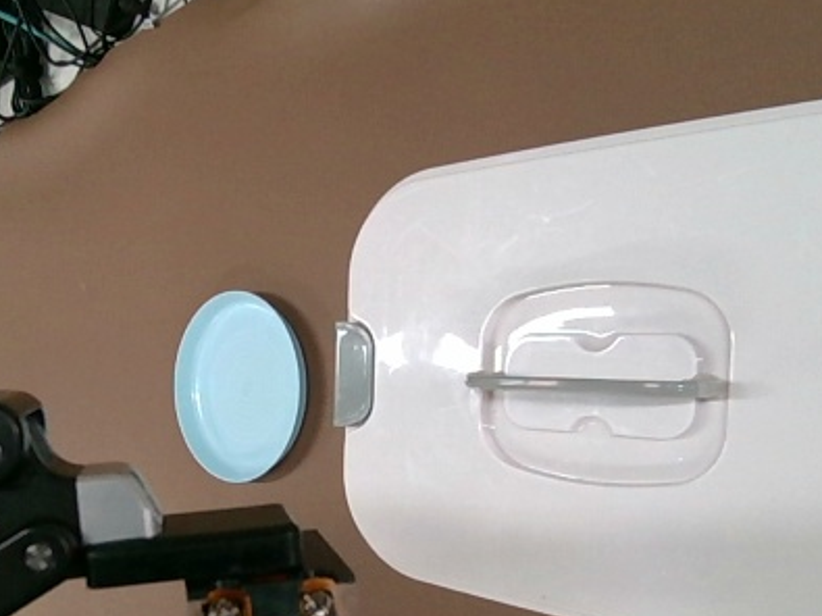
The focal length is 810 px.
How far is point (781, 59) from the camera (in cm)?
46.4
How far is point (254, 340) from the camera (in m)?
0.764
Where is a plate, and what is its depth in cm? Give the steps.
Position in the image: (242, 361)
Edges: (240, 292), (240, 481)
Span in the image = 481 - 292 = 189 px
Real span ~ 18.2 cm
Depth = focal length * real span / span in the image = 810 * 18.2 / 189 = 78.0 cm
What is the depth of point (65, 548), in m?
0.133
